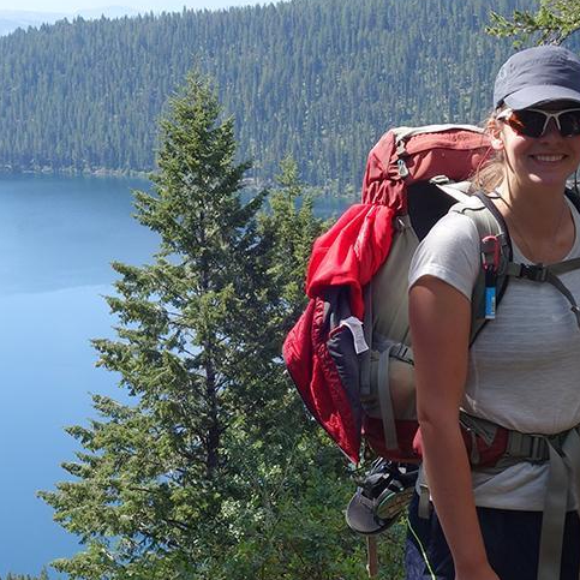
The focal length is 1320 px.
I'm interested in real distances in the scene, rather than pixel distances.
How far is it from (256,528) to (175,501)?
66.9 feet

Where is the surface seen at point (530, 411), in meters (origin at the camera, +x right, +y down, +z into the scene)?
(0.46, 0.23, 2.49)

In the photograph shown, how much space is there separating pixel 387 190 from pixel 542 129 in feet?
1.19

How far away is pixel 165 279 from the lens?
30.2 meters

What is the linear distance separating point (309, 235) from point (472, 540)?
3009cm

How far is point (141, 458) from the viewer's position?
2823cm

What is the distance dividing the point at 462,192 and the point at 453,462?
0.55 m

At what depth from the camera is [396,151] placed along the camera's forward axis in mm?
2729

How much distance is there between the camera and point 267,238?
31.6m

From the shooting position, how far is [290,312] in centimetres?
3084

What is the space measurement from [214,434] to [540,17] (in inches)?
831

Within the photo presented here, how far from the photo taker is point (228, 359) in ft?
93.6

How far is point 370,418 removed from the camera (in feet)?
8.66

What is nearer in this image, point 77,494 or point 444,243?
point 444,243

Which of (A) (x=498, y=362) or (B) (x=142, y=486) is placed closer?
(A) (x=498, y=362)

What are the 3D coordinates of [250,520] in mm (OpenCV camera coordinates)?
(-175, 1005, 5729)

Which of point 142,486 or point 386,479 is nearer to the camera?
point 386,479

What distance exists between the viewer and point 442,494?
7.99 ft

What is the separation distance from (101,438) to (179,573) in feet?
77.6

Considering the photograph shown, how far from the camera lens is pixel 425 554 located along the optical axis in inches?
102

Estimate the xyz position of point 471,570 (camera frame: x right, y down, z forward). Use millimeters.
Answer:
(340, 529, 2437)
